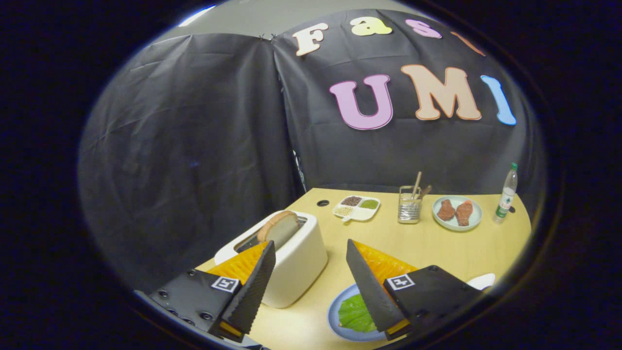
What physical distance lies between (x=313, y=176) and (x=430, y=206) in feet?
2.319

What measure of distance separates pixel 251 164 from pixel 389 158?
710 millimetres

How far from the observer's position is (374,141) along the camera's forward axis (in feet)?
2.535

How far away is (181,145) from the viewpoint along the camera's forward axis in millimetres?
477

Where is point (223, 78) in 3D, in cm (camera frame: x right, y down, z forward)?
(-50.0, -63.8, 57.8)

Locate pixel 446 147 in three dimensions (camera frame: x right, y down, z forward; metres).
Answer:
(0.638, -0.191, 0.563)

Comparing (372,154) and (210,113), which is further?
(372,154)

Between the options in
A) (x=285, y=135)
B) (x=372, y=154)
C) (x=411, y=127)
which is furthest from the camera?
(x=285, y=135)

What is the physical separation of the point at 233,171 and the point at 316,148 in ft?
1.719

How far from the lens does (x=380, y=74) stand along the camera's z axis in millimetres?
584

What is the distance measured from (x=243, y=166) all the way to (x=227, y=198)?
193 millimetres

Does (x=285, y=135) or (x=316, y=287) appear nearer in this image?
(x=316, y=287)

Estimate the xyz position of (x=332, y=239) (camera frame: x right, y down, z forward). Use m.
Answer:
(0.055, 0.217, 0.480)

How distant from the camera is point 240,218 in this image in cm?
69.4

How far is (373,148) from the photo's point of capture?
2.600ft

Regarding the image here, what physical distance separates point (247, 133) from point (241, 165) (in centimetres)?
18.4

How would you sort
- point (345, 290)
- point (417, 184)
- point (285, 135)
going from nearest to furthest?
1. point (345, 290)
2. point (417, 184)
3. point (285, 135)

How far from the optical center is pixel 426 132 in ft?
1.970

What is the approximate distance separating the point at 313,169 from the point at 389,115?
1.924 ft

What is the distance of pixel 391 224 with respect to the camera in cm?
48.2

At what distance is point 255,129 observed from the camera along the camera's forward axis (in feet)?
2.534

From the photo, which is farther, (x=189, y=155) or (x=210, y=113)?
(x=210, y=113)

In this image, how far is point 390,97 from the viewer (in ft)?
2.041
